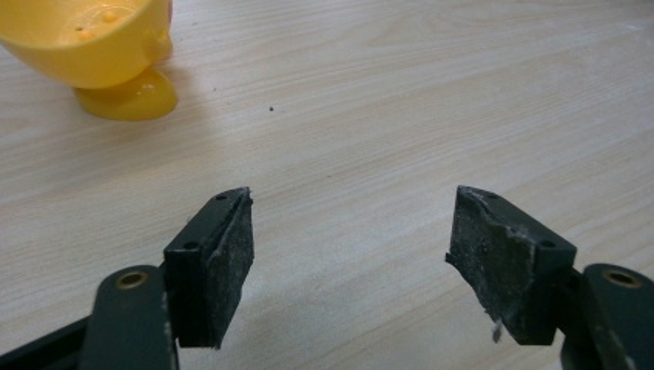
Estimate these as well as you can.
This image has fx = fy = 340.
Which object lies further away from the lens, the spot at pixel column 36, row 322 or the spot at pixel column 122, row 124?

the spot at pixel column 122, row 124

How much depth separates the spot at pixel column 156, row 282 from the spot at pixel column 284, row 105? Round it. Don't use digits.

thirteen centimetres

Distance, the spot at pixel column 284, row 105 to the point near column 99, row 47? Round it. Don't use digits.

nine centimetres

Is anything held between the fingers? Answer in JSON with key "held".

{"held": false}

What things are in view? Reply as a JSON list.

["yellow footed container", "black gripper fingers", "light wood-grain surface"]

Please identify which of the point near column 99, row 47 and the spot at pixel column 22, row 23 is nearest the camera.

the point near column 99, row 47

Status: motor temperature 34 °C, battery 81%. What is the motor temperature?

The motor temperature is 34 °C.

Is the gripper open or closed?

The gripper is open.

